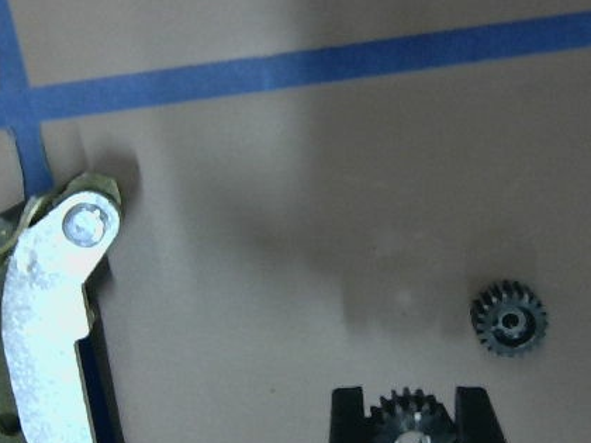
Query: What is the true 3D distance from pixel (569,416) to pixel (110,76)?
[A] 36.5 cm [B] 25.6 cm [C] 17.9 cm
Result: C
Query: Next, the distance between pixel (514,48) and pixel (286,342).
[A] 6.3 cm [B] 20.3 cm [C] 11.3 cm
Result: C
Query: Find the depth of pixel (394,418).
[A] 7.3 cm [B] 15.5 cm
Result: B
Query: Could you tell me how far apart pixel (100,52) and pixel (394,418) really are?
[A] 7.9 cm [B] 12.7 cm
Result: B
